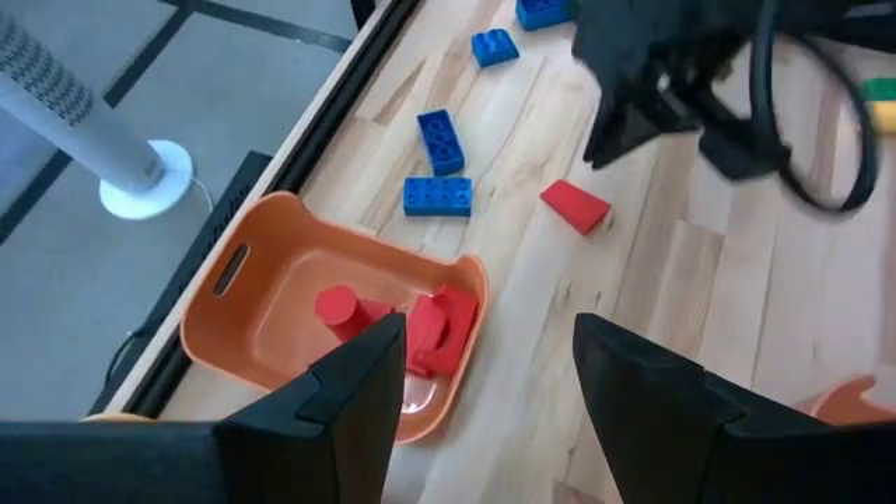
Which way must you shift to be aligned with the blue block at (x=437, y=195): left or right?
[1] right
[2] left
[2] left
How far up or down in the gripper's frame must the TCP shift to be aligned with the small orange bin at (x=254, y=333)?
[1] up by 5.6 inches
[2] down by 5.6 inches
[2] down by 5.6 inches
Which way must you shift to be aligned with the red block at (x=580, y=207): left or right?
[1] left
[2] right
[2] right
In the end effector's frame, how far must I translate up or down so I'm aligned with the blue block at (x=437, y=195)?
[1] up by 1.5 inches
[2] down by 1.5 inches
[2] down by 1.5 inches
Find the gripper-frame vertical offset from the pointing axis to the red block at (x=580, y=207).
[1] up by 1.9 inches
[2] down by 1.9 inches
[2] down by 1.9 inches
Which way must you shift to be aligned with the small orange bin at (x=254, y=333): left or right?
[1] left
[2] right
[1] left
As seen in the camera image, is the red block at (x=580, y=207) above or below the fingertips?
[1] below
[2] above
[2] above
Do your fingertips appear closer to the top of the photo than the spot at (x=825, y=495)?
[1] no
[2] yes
[2] yes
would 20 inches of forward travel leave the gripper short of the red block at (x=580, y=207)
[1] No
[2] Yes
[1] No
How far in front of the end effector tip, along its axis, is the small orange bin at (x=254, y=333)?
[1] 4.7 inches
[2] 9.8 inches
[2] 9.8 inches
